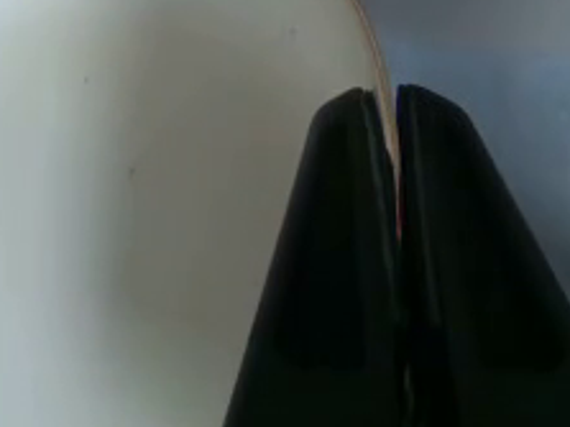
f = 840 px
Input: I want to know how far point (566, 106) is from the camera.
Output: Its depth is about 77.6 cm.
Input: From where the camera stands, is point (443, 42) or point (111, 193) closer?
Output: point (111, 193)
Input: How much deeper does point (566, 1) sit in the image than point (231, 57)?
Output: By about 51.1 cm.
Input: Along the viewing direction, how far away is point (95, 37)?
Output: It's roughly 17.6 cm from the lens.
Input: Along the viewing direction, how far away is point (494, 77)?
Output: Looks like 79.5 cm.
